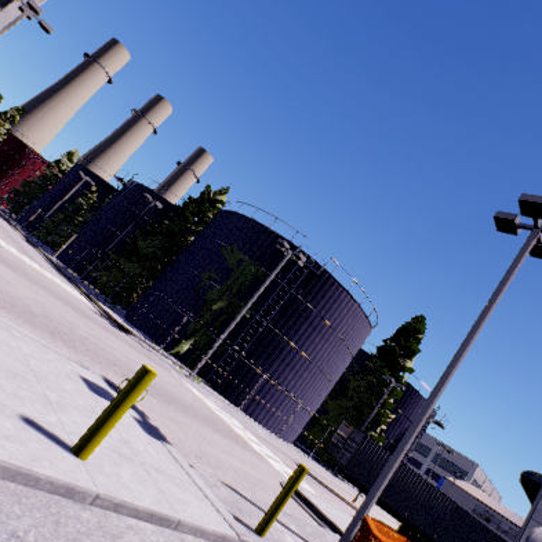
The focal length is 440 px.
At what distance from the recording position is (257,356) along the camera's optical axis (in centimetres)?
3265

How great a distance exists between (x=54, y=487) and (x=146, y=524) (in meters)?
1.25

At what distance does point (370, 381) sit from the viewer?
42.7m

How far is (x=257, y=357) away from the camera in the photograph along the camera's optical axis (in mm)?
32614

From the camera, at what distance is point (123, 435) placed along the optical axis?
7089mm

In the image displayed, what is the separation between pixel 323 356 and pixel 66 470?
3145 centimetres

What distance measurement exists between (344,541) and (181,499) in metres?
5.19

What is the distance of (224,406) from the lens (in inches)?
1028

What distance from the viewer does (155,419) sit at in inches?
434

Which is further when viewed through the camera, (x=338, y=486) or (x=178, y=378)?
(x=338, y=486)

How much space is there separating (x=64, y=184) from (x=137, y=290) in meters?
35.4

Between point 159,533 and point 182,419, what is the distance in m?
8.66

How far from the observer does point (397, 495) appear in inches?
970

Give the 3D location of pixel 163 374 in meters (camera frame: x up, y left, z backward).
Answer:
(-4.82, 4.81, -20.98)

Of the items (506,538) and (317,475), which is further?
(506,538)

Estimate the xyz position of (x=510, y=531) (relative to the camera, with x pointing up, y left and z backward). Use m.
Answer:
(-36.98, -34.05, -57.78)

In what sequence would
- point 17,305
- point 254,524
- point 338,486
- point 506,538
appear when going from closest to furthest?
point 254,524, point 17,305, point 338,486, point 506,538

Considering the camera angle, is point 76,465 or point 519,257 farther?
point 519,257

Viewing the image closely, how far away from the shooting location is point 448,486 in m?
65.6

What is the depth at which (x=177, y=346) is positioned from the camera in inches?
1288

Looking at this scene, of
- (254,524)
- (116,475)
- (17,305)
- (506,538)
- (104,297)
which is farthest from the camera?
(506,538)

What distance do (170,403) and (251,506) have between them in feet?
21.3

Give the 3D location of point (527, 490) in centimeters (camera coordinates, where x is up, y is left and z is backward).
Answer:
(-1193, -1395, -2210)
